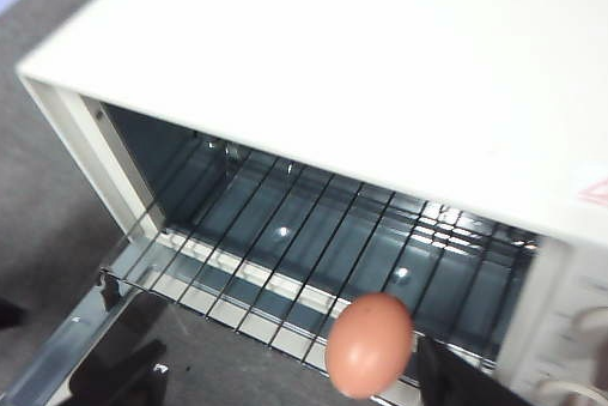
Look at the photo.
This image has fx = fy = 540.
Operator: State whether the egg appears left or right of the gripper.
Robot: Right
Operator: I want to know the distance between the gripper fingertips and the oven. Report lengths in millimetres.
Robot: 141 millimetres
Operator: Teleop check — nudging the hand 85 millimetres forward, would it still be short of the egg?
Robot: Yes
